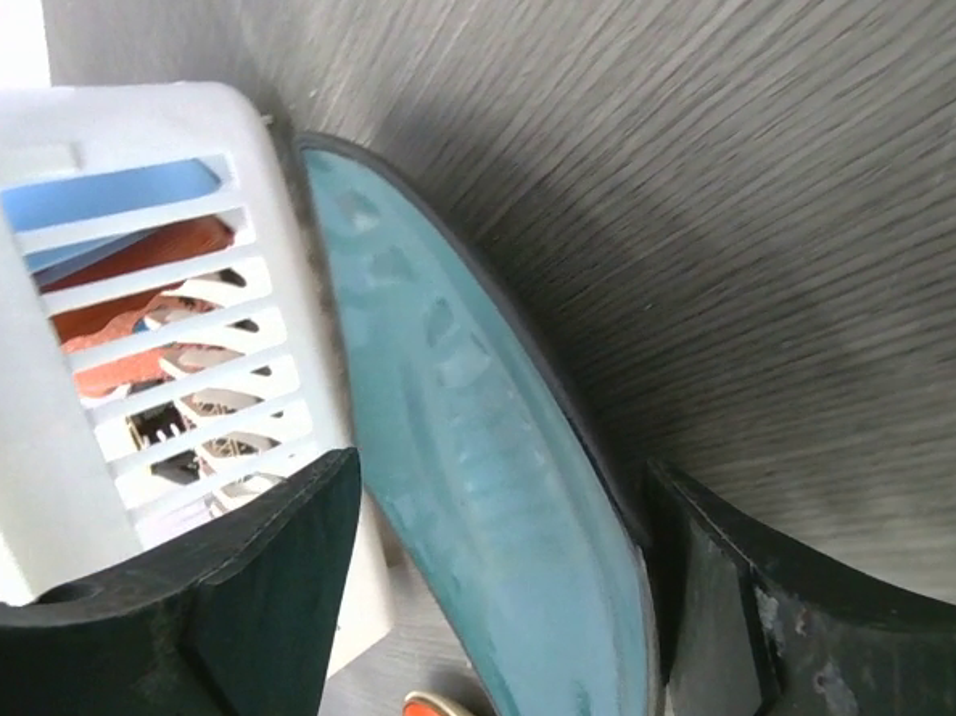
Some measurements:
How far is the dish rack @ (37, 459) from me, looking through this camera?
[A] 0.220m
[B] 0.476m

[A]

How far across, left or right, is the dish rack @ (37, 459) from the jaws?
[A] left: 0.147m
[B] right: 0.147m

[A]

